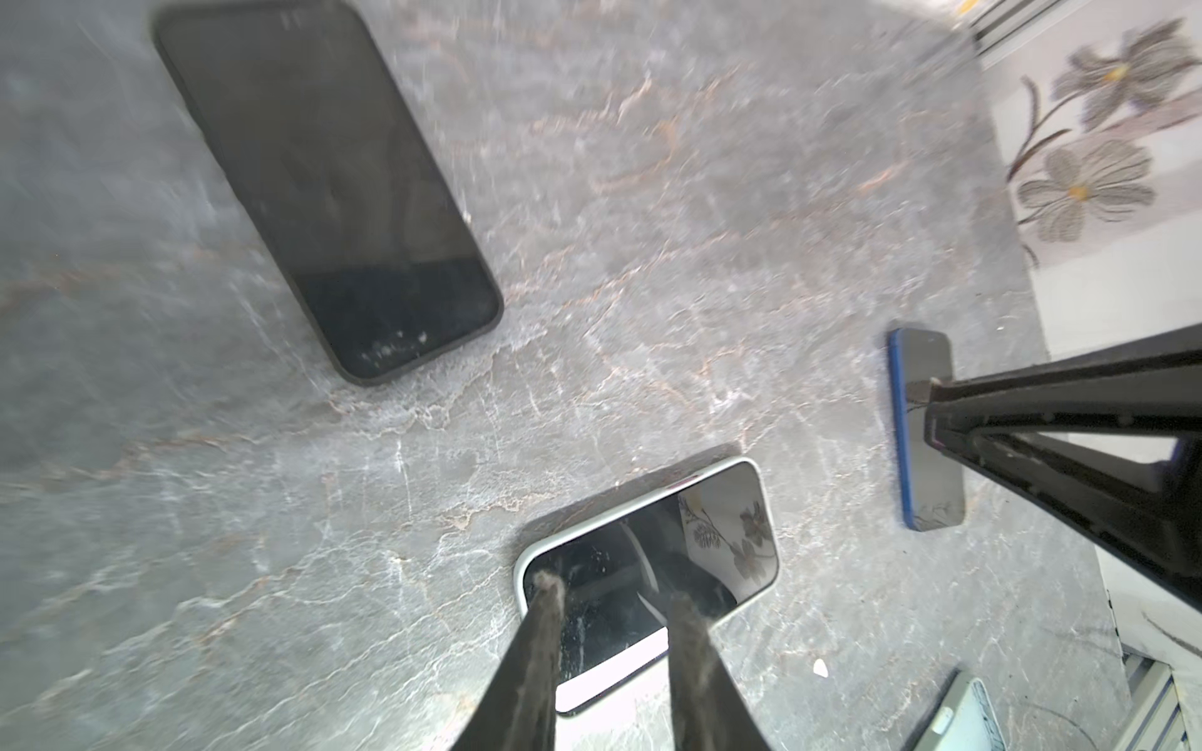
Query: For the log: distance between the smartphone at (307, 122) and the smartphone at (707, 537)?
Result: ~25.9 cm
